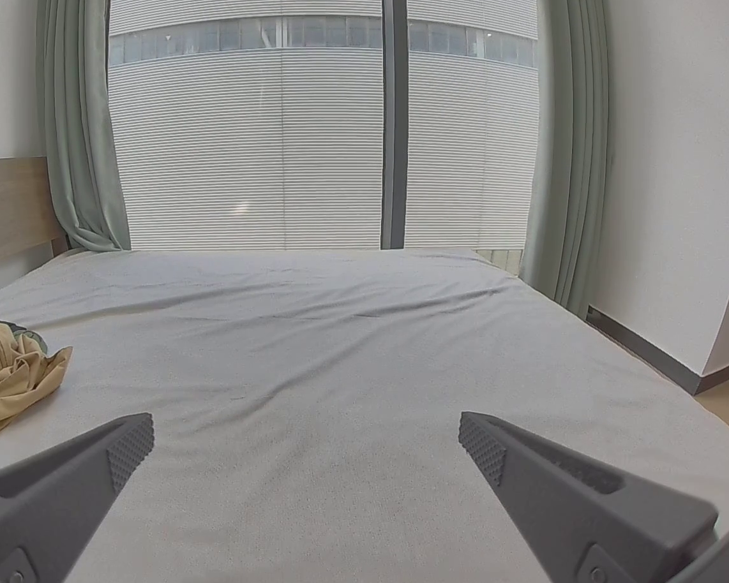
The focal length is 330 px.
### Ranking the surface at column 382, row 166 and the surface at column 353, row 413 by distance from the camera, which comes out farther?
surface at column 382, row 166

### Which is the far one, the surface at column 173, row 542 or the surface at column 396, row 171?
surface at column 396, row 171

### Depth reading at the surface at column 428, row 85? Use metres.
1.3

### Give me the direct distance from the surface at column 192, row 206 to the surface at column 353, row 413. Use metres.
1.3

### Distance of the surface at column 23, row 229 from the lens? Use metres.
0.9

